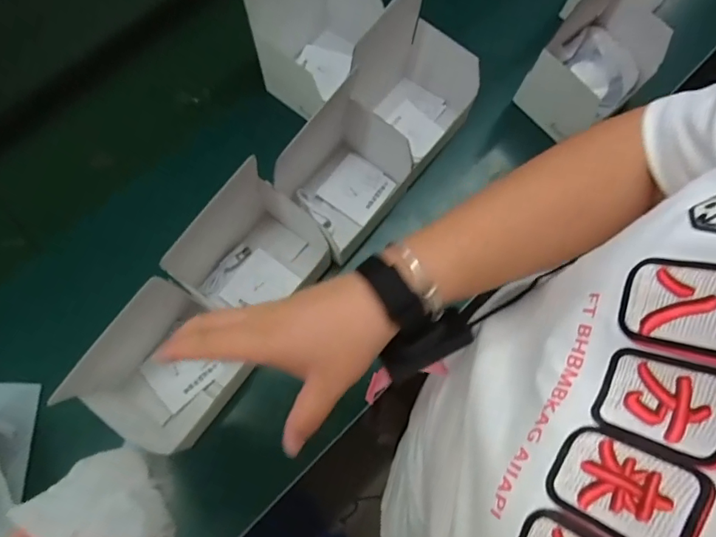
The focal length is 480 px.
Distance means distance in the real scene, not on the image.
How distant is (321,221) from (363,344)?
34.6 cm

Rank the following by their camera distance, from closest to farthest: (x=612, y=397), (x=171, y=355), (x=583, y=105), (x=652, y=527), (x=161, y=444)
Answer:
(x=652, y=527) < (x=612, y=397) < (x=171, y=355) < (x=161, y=444) < (x=583, y=105)

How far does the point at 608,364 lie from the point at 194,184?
2.135 ft

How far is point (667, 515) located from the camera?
0.594 ft

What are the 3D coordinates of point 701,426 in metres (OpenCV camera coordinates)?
(0.138, 0.064, 0.195)

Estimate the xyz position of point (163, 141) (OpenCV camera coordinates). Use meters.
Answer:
(-0.286, -0.187, 0.714)

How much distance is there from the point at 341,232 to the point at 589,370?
0.441 m

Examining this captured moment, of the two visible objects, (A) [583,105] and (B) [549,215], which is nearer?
(B) [549,215]

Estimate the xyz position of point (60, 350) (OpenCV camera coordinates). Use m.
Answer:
(-0.424, 0.117, 0.691)

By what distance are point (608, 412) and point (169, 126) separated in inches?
26.84

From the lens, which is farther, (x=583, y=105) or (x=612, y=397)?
(x=583, y=105)

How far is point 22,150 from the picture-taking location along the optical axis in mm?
663

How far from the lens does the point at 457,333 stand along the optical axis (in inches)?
13.84

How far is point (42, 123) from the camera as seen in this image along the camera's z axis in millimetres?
661

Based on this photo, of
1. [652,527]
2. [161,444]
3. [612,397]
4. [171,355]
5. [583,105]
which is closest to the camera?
[652,527]

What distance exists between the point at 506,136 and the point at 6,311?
2.432 ft

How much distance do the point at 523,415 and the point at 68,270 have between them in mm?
673

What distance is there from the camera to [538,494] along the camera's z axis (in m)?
0.213

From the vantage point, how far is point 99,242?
2.330 feet

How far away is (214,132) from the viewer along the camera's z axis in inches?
28.78

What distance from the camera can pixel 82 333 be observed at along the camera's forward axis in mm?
705

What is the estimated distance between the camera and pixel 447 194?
69.4 cm
